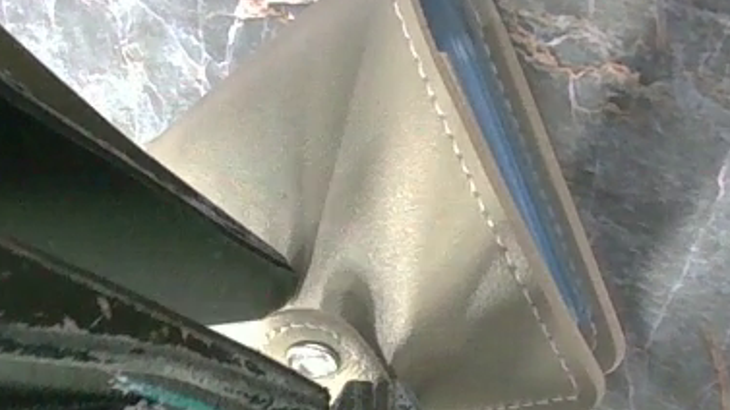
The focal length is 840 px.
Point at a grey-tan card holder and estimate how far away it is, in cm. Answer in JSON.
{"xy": [423, 204], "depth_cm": 13.1}
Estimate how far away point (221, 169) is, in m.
0.16
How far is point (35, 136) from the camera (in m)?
0.11
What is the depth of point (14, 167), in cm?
11.3
